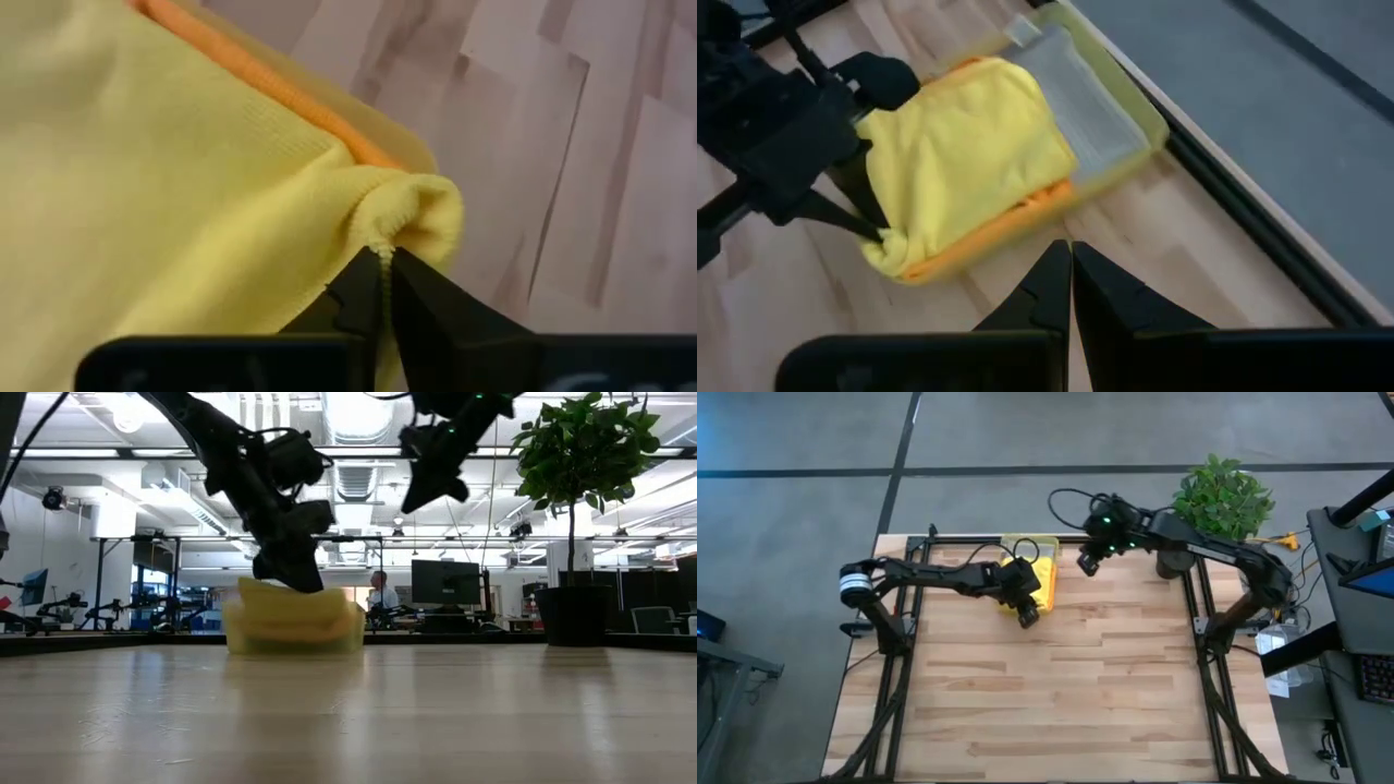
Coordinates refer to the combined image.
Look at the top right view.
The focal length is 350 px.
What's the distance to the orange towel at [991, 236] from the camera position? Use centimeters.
28 centimeters

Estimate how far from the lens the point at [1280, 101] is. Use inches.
53 inches

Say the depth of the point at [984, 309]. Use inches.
13 inches

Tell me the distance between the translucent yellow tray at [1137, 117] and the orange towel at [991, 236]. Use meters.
0.17 meters

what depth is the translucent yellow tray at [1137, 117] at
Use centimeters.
32 centimeters

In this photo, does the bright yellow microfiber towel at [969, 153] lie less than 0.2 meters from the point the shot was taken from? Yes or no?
no

